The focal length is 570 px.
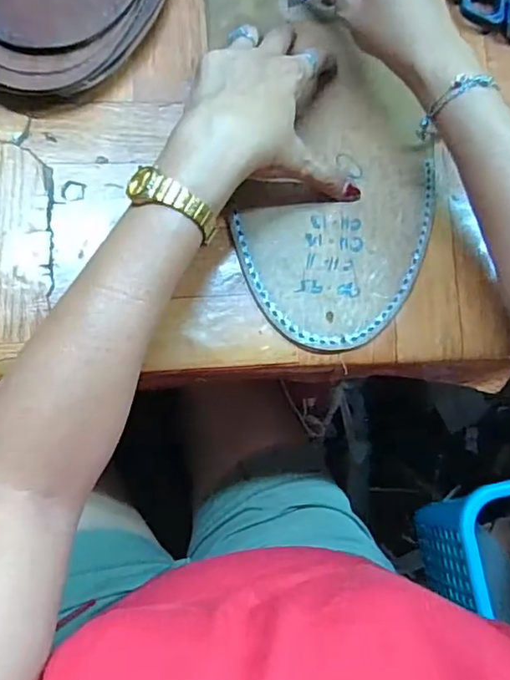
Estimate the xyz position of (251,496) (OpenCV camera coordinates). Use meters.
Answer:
(-0.004, 0.151, 0.544)

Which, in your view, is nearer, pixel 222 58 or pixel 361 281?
pixel 222 58

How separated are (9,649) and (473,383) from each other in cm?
35.1

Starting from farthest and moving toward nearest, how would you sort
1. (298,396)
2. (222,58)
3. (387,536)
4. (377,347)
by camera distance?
(387,536), (298,396), (377,347), (222,58)

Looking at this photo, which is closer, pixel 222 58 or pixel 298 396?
pixel 222 58

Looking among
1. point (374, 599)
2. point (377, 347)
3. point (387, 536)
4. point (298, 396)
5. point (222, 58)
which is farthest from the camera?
point (387, 536)

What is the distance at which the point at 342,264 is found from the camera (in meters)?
0.410

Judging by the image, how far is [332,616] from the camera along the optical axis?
0.896 ft

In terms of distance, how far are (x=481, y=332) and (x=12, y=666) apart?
0.352 metres

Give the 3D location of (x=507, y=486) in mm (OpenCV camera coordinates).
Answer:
(222, 129, 501)

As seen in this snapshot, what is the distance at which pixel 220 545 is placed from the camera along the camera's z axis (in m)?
0.538

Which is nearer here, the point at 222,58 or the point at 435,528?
the point at 222,58

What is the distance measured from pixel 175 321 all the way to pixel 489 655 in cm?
26.0

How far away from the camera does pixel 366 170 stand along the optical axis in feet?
1.404

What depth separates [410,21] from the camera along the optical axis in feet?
1.187

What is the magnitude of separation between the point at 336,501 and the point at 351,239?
0.916 ft

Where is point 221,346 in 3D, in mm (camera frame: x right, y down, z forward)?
(-23, 5, 392)

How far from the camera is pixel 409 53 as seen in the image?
1.204 ft

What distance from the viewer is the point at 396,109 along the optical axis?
0.447 meters

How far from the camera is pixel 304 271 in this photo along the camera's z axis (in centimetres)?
40.6

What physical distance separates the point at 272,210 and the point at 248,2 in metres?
0.179

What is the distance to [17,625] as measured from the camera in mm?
240

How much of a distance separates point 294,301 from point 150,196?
13.2 cm
